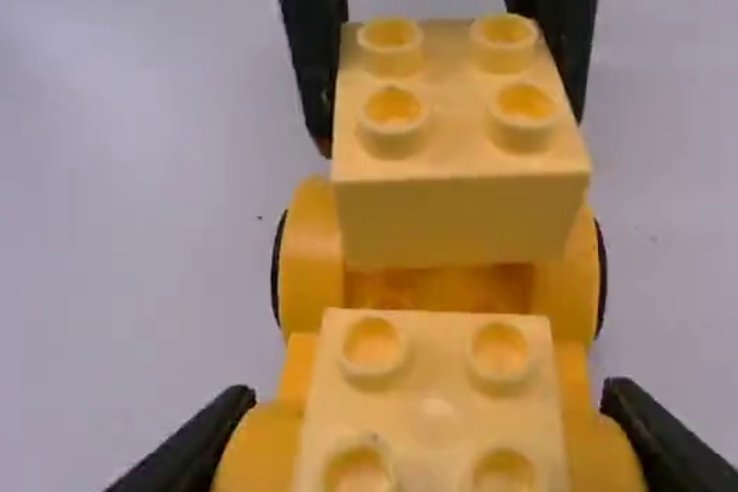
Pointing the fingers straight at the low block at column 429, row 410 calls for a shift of 0.0 inches left and 0.9 inches up.
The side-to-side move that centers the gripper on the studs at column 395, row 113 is 0.2 inches left.
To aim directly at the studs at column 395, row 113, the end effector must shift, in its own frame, up.
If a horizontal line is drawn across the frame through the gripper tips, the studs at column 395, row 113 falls above it.
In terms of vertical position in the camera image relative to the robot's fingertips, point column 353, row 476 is further down.
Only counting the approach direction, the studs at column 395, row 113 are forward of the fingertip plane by 0.2 inches.
